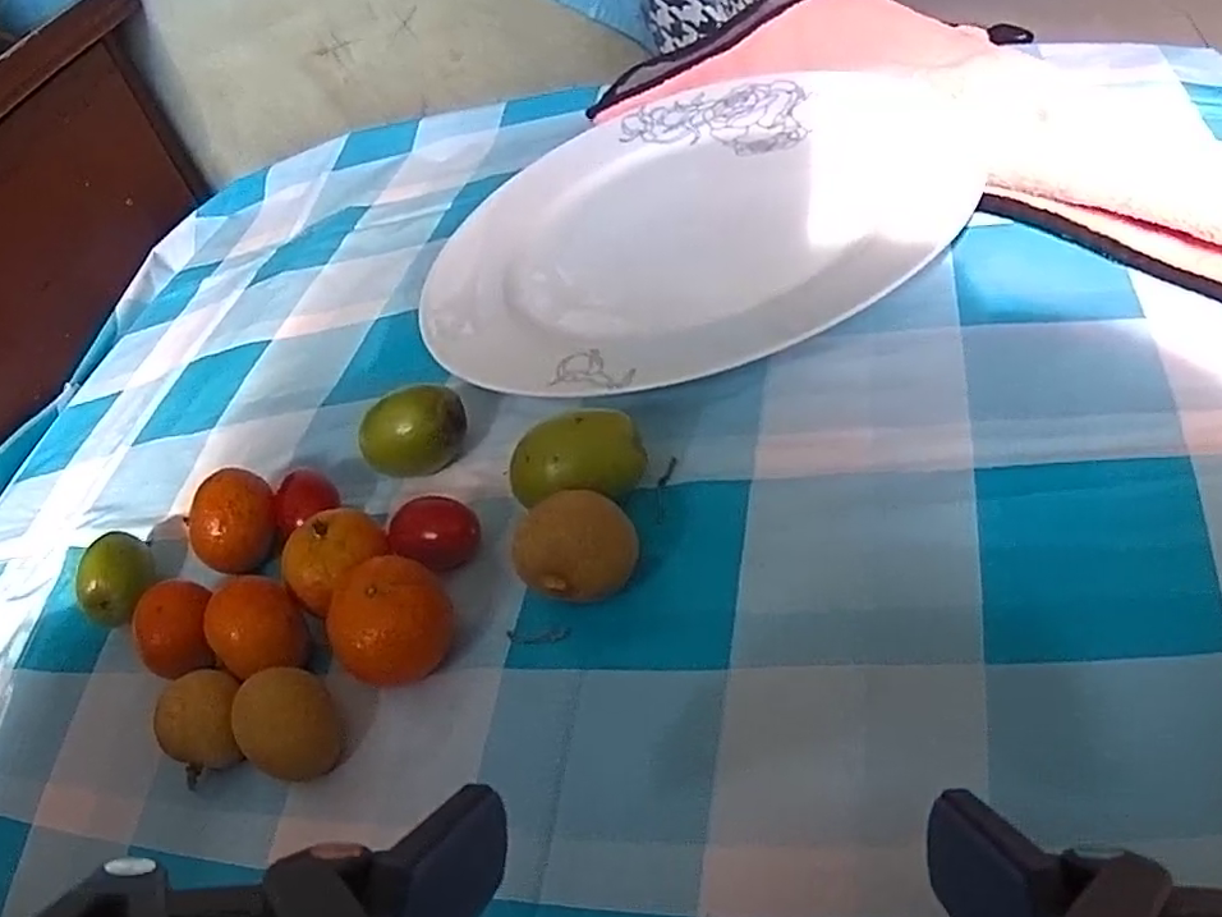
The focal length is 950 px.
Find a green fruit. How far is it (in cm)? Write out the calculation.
Pixel: (595, 452)
Edge pixels: (510, 462), (645, 450)
Size in the image = √((645 − 510)² + (462 − 450)²) = 136 px
Actual size ≈ 3.6 cm
Depth = focal length × actual size ÷ size in the image = 950 × 3.6 ÷ 136 = 25.1 cm
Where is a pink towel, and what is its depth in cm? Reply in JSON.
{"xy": [1084, 163], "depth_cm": 26.5}
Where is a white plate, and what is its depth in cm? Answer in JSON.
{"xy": [715, 225], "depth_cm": 32.1}
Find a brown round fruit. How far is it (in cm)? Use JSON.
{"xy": [289, 728], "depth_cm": 21.2}
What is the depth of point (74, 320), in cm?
44.9
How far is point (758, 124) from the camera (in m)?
0.36
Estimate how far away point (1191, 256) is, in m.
0.25
